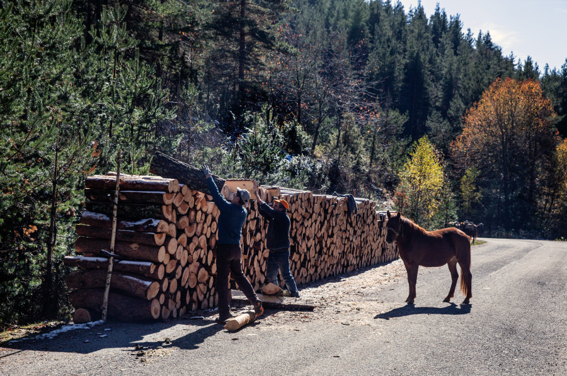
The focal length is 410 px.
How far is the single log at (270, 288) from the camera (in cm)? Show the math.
Edge pixels: (261, 288), (282, 290)
Real size ≈ 41.4 cm
Apparent size = √((282 - 261)² + (290 - 288)²) = 21 px
Depth = focal length · real size / apparent size = 410 · 41.4 / 21 = 808.3 cm
